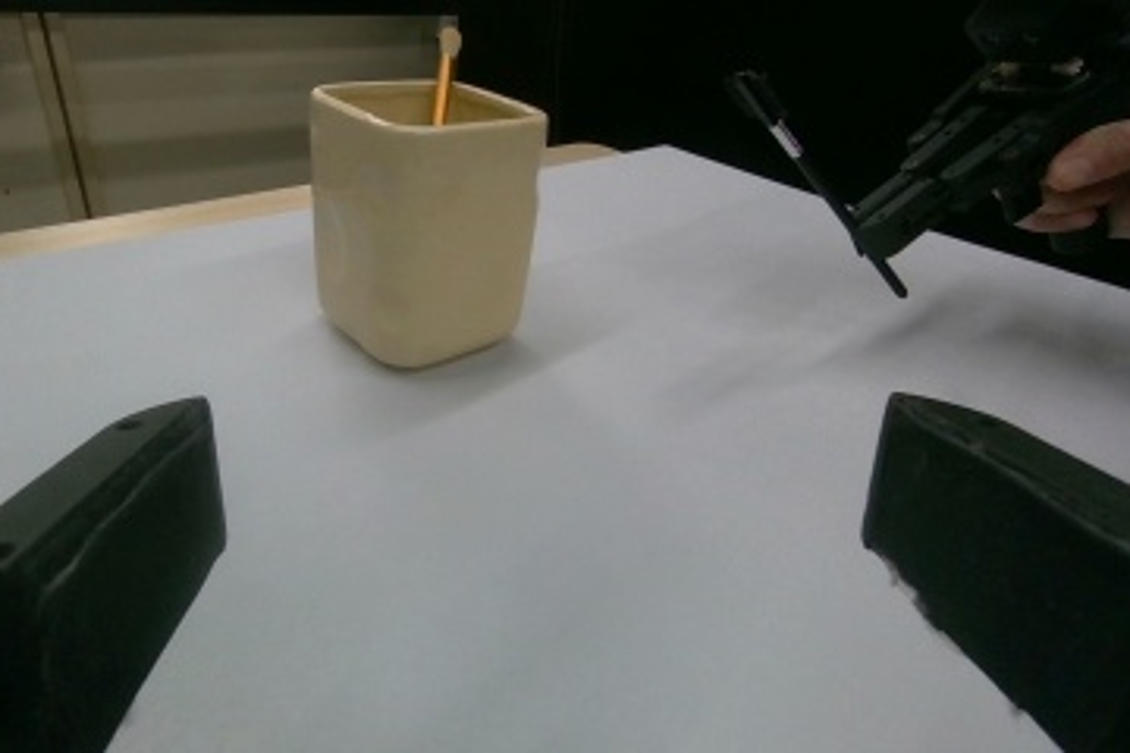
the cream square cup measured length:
13.8 centimetres
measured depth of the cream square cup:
25.8 centimetres
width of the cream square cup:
9.8 centimetres
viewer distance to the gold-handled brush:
32.0 centimetres
